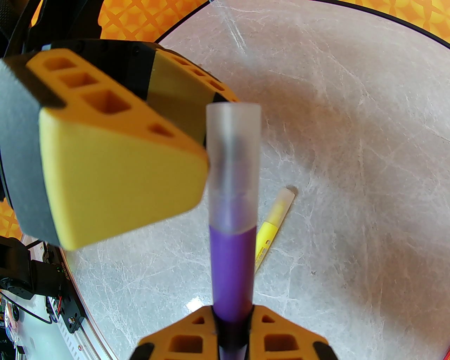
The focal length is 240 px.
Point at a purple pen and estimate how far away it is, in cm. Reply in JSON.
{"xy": [233, 124], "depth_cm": 6.2}
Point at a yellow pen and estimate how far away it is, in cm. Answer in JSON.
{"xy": [266, 235], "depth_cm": 20.5}
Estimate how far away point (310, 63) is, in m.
0.271
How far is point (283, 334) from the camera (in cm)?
6.7
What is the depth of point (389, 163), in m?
0.190
